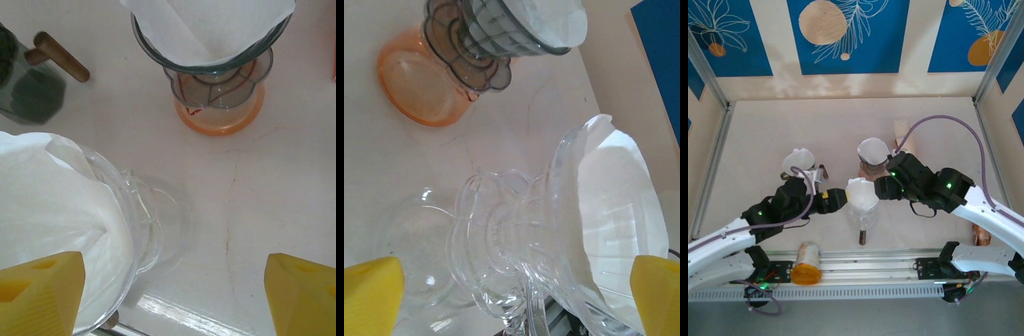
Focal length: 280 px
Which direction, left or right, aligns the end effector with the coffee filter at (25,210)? left
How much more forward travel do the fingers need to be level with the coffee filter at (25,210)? around 2.9 in
